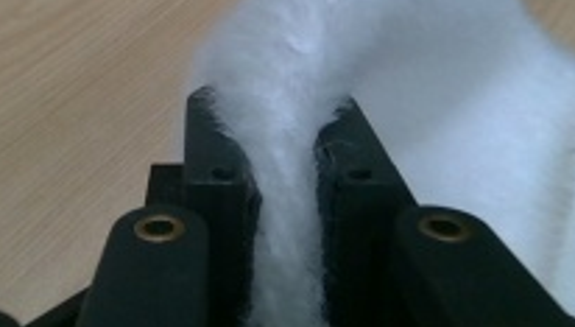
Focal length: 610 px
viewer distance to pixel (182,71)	0.233 m
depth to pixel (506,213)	0.188 m
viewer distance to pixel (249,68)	0.108 m
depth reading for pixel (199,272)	0.066 m
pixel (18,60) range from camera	0.230 m
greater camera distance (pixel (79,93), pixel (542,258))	pixel (79,93)
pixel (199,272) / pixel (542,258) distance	0.147 m
